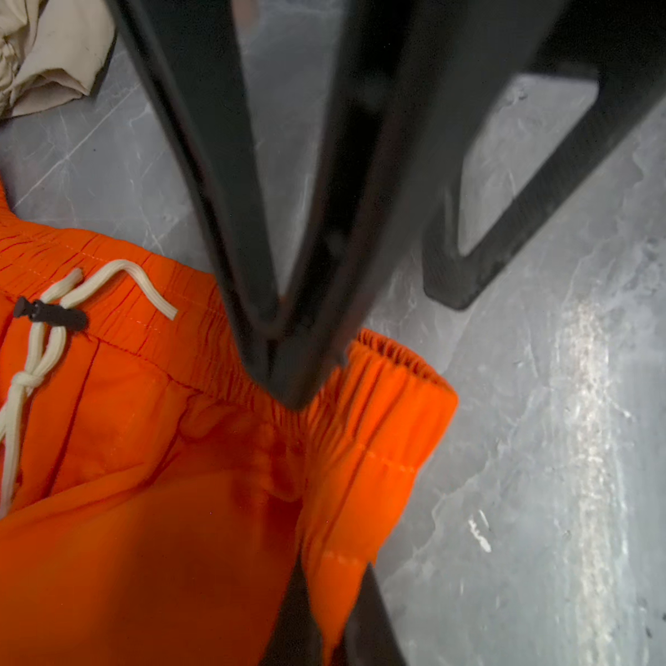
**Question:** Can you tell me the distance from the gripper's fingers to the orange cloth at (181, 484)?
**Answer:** 85 millimetres

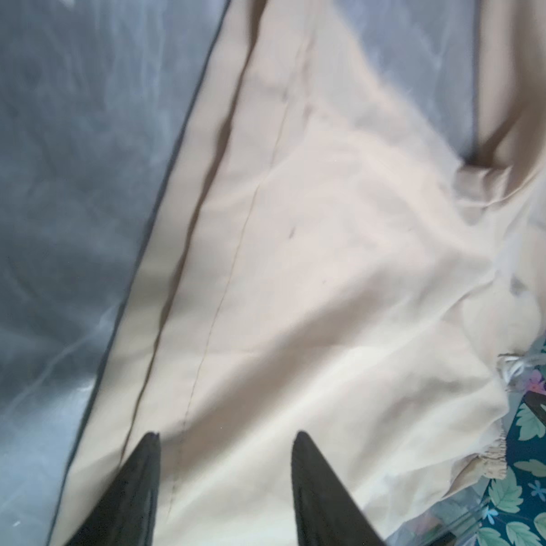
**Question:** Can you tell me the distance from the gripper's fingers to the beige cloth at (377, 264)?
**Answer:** 126 millimetres

